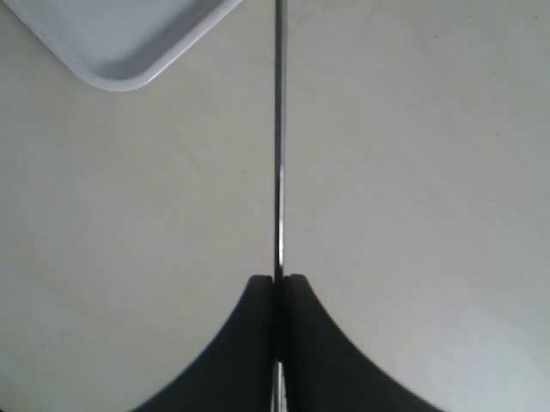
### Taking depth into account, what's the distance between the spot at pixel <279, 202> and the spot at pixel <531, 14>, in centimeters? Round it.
about 22 cm

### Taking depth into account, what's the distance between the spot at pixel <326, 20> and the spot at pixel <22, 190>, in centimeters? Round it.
about 21 cm

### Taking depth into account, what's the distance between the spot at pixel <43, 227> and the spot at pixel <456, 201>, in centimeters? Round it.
about 27 cm

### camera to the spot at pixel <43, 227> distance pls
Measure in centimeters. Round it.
about 25 cm

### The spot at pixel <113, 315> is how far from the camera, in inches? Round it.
about 10 in

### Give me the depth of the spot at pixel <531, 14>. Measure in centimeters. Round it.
about 30 cm

